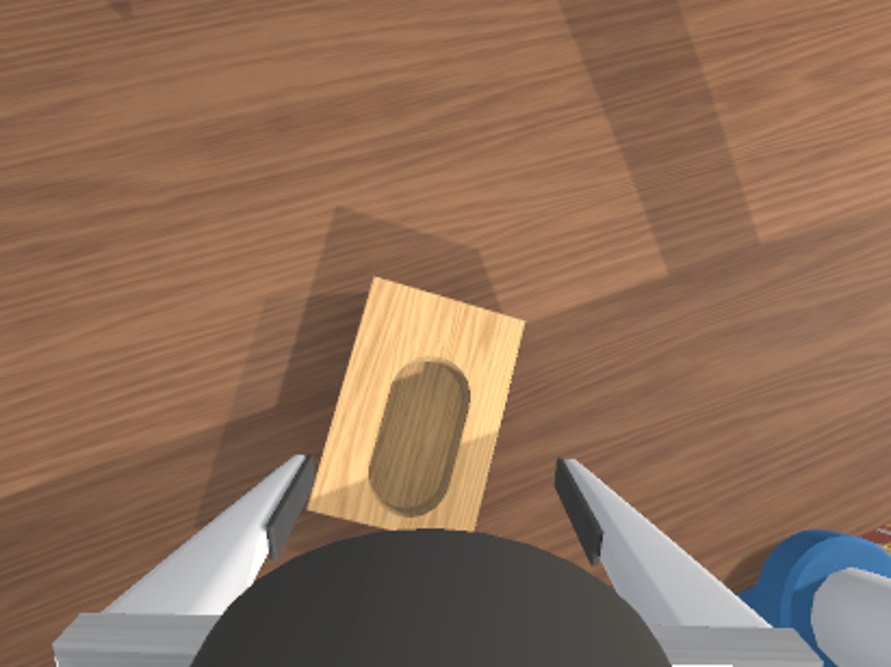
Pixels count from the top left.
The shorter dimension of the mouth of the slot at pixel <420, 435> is 4.2 centimetres.
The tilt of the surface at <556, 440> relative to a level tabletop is 0 degrees.
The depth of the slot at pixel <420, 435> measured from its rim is 2.4 centimetres.
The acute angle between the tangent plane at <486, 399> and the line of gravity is 90 degrees.
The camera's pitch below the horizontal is 76 degrees.
